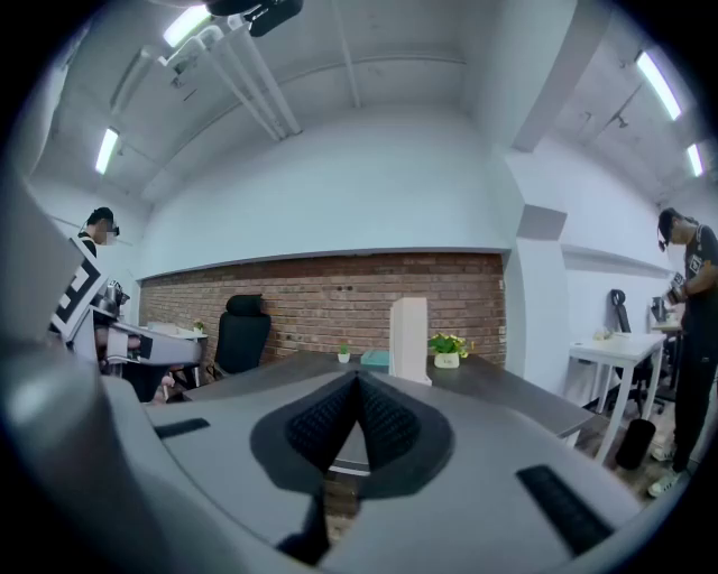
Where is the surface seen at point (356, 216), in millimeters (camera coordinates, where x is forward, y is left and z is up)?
(1087, 29, 469)

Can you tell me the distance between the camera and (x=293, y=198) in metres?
1.204

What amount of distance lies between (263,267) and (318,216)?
0.637 meters

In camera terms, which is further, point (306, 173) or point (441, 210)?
point (306, 173)

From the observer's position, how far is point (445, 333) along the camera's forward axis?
101.4 cm

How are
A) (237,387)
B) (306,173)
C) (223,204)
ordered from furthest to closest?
(223,204) → (306,173) → (237,387)

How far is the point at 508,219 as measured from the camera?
2.856 ft

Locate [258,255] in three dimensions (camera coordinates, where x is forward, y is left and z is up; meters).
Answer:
(1.179, 0.783, 0.244)

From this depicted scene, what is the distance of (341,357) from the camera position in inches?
36.26

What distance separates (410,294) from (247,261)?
4.308ft

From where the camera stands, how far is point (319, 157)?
124.0 centimetres

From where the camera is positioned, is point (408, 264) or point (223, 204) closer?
point (408, 264)

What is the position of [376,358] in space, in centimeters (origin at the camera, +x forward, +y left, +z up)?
(90.4, -8.9, -40.1)

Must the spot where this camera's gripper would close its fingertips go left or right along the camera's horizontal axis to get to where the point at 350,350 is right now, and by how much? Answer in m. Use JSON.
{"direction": "left", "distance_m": 0.059}

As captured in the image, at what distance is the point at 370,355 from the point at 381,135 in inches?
68.97

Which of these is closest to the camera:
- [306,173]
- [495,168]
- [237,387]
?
[237,387]

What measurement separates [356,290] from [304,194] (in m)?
0.854

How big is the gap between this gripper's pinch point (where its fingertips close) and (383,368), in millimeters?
822

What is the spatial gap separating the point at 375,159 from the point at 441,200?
2.000 feet

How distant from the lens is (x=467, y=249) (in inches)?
37.88

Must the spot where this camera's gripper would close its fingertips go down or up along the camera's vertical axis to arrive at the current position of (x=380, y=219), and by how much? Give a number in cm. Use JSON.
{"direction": "up", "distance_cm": 49.4}

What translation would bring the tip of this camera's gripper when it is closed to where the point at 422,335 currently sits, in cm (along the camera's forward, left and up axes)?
(26.0, -14.8, -5.9)

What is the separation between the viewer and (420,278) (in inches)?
42.91

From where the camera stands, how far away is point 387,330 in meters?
1.075

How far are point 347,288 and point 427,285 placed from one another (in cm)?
54.4

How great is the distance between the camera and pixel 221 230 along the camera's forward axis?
1.317 meters

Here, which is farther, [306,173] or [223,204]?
[223,204]
